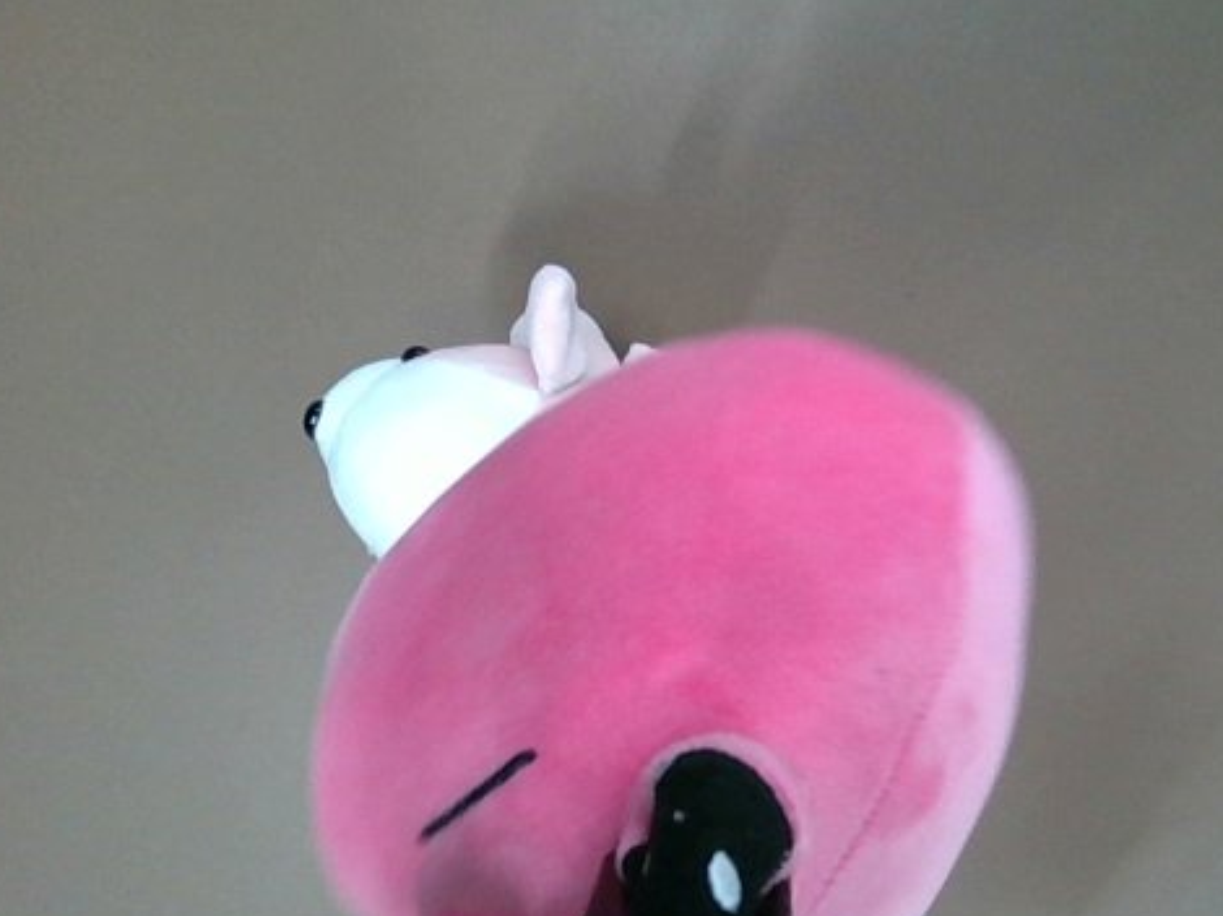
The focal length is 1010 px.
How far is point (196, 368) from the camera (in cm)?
49.4
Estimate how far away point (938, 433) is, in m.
0.204
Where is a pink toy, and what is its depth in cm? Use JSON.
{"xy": [750, 550], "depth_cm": 17.9}
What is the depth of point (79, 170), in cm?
46.2
